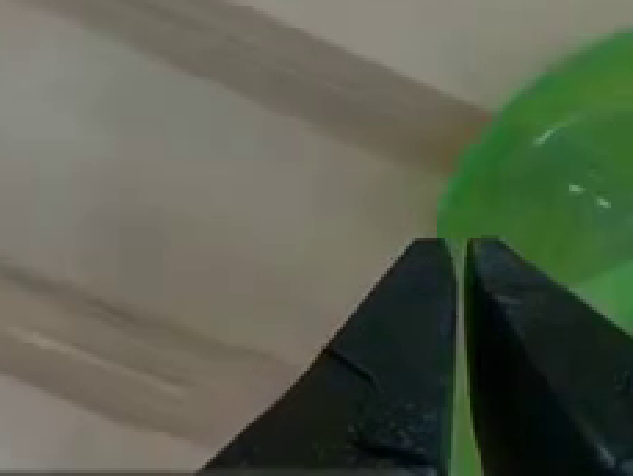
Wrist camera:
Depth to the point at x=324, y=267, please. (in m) 0.219 metres.
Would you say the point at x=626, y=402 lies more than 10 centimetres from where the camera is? No.
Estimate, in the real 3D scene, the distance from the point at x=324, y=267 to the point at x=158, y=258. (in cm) 3.9 centimetres.
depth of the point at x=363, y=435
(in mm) 65 millimetres.
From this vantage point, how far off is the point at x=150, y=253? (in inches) 8.7 inches.
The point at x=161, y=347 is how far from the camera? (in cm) 22.3 centimetres.
